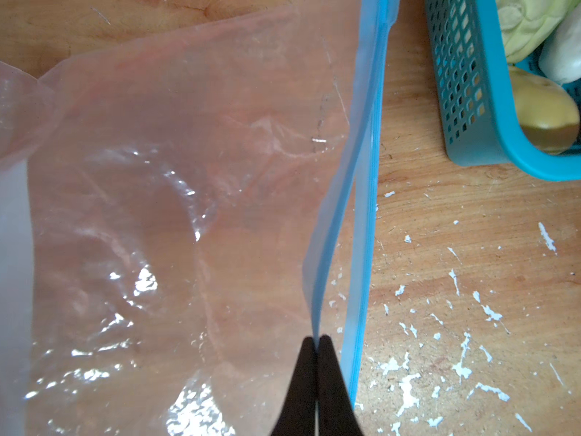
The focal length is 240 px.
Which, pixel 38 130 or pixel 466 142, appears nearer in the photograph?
pixel 466 142

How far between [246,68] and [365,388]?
0.304 meters

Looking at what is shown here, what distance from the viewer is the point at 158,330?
22.9 cm

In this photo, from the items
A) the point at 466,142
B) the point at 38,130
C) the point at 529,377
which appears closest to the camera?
the point at 466,142

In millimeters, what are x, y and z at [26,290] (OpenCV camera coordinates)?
(-226, 58, 238)

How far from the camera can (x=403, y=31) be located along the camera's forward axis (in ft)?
0.791

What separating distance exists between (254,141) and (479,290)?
252mm

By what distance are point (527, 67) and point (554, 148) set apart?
12.0 cm

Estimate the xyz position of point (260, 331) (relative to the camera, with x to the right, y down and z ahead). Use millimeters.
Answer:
(-25, 93, 224)

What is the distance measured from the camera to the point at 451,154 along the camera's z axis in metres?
0.216

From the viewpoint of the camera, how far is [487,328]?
0.212 metres

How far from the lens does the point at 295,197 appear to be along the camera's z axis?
23.3 centimetres

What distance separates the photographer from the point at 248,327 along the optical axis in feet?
0.737

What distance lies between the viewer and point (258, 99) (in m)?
0.243

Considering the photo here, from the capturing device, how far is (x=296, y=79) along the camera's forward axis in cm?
24.3

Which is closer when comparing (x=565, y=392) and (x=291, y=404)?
(x=291, y=404)

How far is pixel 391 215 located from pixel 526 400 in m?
0.197

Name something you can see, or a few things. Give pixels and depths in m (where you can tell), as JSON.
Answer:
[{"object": "clear zip-top bag", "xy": [171, 189]}, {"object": "yellow-green fruit", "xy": [544, 110], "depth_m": 0.166}]
